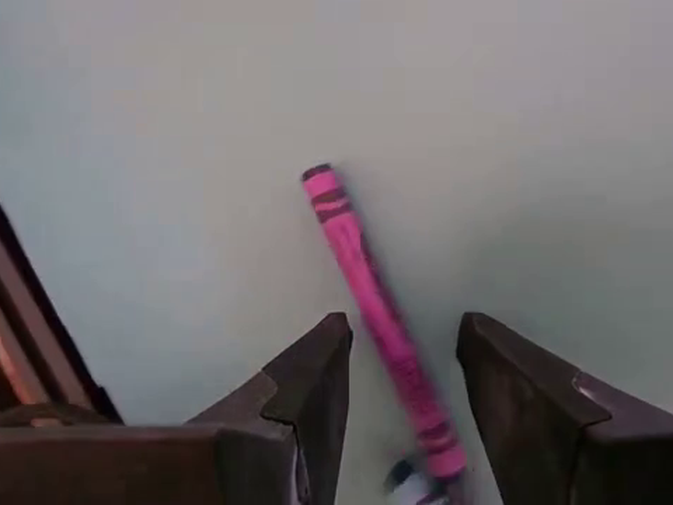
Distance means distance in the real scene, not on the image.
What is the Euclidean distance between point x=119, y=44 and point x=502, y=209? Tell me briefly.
Point x=119, y=44 and point x=502, y=209 are 4.2 inches apart.

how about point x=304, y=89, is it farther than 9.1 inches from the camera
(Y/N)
N.

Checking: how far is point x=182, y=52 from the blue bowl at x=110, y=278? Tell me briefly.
There isn't a blue bowl in this view.

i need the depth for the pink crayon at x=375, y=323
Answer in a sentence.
From where the picture was taken, the pink crayon at x=375, y=323 is about 4.1 inches away.

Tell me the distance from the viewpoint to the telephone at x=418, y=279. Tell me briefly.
I can't tell, because I don't see any telephone.

